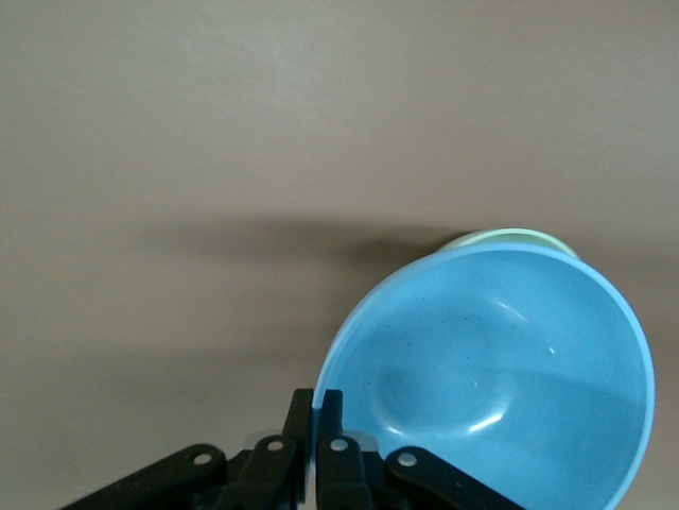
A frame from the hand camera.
Prompt: What is the distance between the camera and point (157, 256)? Roughly is fine. Tell me briefly.
Response: The camera's distance to point (157, 256) comes out to 29 centimeters.

Prompt: Work out how far point (416, 369) is from the camera's viewpoint. Roughly is fine. Tell me briefly.
Response: The photo places point (416, 369) at a depth of 18 centimeters.

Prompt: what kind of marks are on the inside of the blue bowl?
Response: it has a few small dark specks scattered over it.

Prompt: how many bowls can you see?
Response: there are two bowls.

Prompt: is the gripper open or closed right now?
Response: it's closed, with its fingers pinched on the rim of the bowl.

Prompt: Point (655, 352) or the blue bowl at (499, 373): which one is nearer the camera? Use a full sentence.
Response: From the camera's viewpoint, the closer of point (655, 352) and the blue bowl at (499, 373) is the blue bowl at (499, 373).

Prompt: Which of these is closer to the viewer: point (558, 189) or point (576, 264)? Use a full sentence.
Response: Out of point (558, 189) and point (576, 264), closest to the camera is point (576, 264).

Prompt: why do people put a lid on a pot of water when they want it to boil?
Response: the lid keeps the heat in, so the water boils faster.

